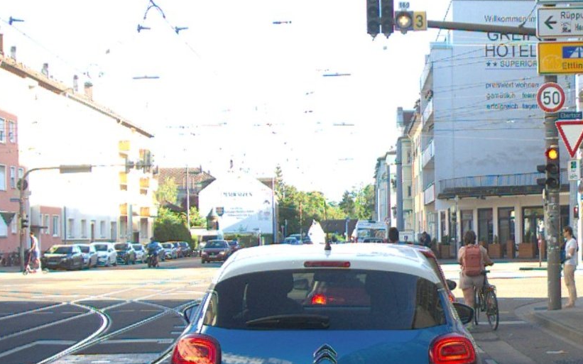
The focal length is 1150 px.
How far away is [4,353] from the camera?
15937mm

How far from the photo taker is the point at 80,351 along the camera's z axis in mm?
16211

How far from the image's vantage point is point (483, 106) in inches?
2891

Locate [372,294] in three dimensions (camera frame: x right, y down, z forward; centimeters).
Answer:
(40, 53, 565)

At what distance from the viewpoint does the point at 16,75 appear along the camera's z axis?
252ft

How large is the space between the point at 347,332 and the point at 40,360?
1022 cm

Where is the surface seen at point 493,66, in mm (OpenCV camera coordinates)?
(13002, -7172, 73508)

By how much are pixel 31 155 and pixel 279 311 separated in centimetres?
7716

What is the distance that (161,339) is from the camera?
694 inches

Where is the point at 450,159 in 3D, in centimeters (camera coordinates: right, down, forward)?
(1024, -143, 7361)

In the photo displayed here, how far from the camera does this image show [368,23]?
75.8ft

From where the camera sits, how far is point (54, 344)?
17298 millimetres

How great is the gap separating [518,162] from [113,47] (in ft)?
101

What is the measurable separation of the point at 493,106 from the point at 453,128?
2888 millimetres

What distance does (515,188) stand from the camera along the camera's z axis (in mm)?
65604

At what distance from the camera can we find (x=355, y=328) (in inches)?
220
